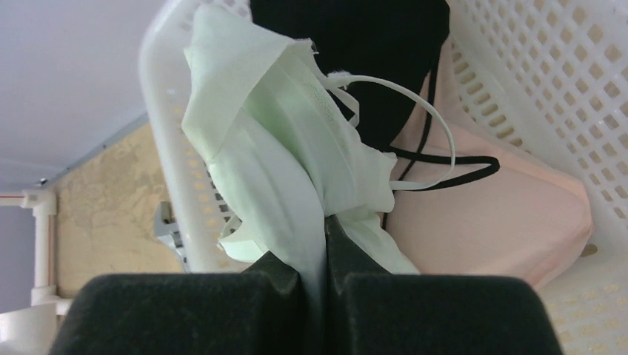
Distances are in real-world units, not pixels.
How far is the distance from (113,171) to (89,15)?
26.7 centimetres

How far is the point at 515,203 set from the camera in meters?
0.19

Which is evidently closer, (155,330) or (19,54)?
(155,330)

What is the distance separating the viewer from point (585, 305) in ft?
0.63

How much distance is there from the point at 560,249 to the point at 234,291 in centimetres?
21.4

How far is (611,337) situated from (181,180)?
0.962 ft

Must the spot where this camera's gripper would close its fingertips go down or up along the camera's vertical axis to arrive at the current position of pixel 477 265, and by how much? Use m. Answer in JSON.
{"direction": "down", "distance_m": 0.036}

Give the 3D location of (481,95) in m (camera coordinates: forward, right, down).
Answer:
(0.223, 0.113, -0.061)

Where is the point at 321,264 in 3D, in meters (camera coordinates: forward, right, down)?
(0.086, 0.000, 0.022)

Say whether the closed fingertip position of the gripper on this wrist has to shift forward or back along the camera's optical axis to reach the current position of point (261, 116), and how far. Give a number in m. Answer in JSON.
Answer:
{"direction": "back", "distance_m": 0.046}

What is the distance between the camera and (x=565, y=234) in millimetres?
183

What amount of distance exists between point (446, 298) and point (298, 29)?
216 mm

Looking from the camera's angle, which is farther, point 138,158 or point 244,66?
point 138,158

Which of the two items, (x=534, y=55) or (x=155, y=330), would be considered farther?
(x=534, y=55)

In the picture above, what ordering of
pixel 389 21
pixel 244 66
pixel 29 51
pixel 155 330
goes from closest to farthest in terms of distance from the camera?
1. pixel 155 330
2. pixel 244 66
3. pixel 389 21
4. pixel 29 51

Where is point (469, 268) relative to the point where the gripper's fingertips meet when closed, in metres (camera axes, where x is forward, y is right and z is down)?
(0.049, 0.095, 0.038)

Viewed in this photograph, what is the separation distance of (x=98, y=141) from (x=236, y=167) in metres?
0.57

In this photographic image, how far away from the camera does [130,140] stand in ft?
1.56

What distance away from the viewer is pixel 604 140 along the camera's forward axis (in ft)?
0.50

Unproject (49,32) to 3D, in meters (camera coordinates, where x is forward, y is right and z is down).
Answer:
(0.305, -0.260, -0.144)

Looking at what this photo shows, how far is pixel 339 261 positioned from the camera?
0.09 meters

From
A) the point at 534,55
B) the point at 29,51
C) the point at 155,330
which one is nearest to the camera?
the point at 155,330

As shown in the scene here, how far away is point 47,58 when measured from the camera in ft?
1.10

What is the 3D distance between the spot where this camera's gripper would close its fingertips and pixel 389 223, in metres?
0.10

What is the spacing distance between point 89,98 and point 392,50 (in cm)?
40.7

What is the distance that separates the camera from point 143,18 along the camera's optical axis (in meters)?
0.31

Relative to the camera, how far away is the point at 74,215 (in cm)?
56.0
